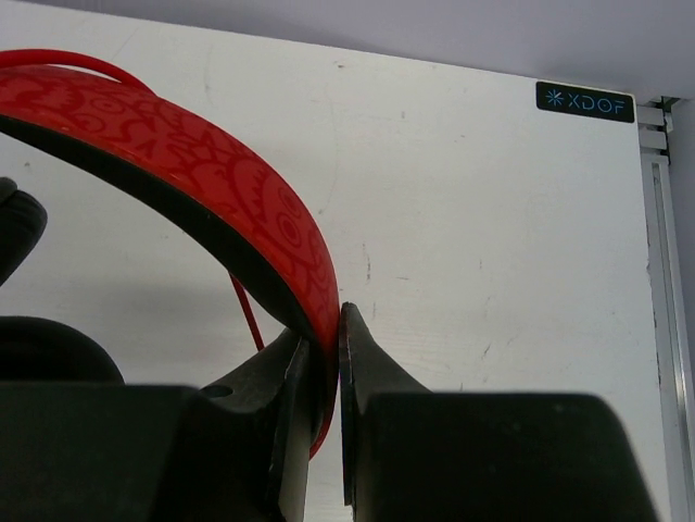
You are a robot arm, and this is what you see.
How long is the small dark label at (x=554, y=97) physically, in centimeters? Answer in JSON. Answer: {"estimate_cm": 10.9}
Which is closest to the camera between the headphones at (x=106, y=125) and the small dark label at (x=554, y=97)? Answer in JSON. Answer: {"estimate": "headphones"}
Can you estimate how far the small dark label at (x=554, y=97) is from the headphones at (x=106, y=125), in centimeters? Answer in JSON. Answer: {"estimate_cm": 47.3}
